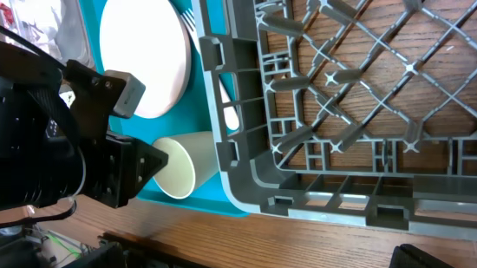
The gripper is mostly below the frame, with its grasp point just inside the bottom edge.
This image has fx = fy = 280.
1. What's the remaining forward stroke to the small white cup? Measure in millimetres. Leave out the unit.
211
2. The small white cup right of the gripper? Return a boolean.
false
